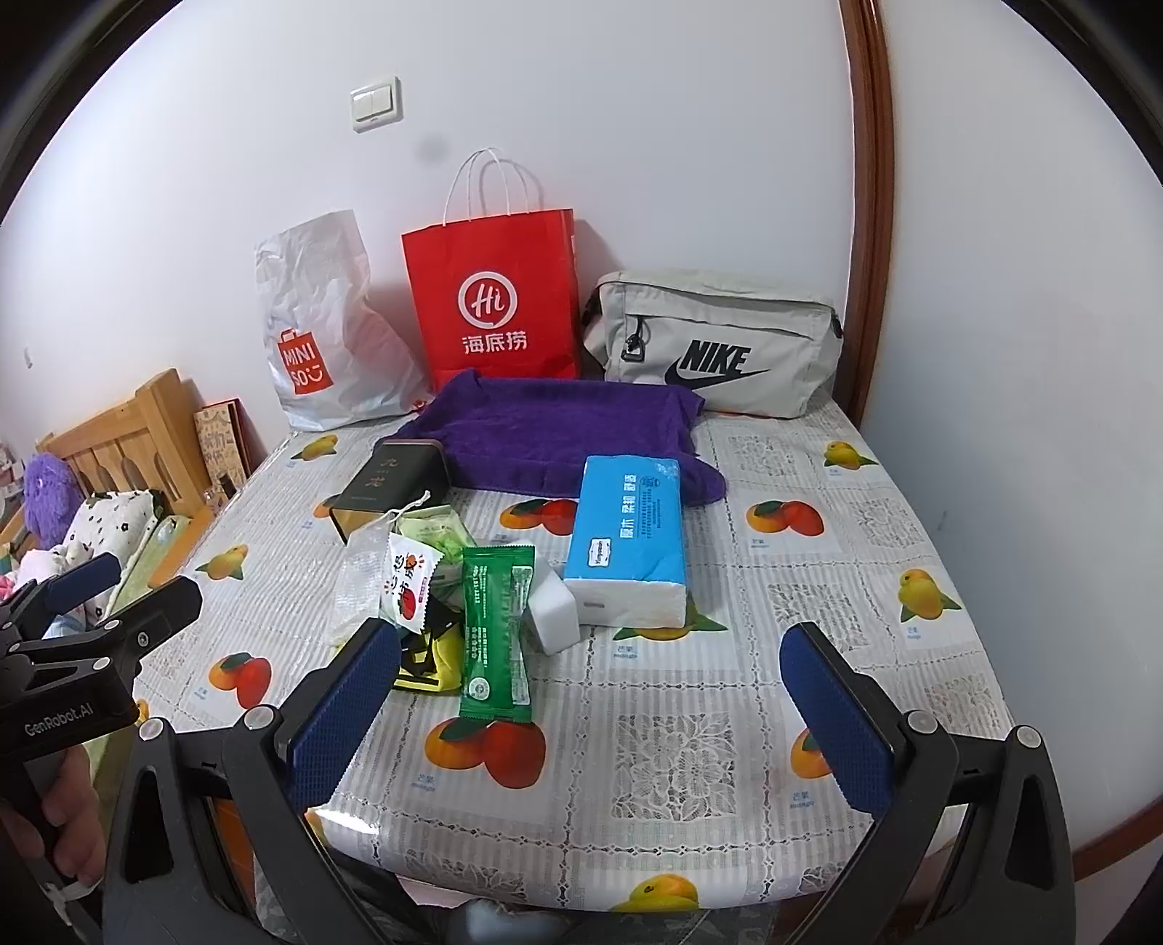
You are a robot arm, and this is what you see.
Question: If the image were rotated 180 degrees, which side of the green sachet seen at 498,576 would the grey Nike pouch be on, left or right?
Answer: left

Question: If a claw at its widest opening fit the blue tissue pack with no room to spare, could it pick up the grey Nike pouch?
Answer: no

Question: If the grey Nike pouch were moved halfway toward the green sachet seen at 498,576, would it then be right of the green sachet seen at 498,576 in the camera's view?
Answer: yes

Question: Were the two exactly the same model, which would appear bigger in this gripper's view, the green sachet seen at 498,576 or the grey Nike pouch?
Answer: the green sachet

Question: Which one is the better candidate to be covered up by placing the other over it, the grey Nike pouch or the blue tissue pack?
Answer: the blue tissue pack

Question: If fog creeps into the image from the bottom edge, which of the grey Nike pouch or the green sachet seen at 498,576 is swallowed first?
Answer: the green sachet

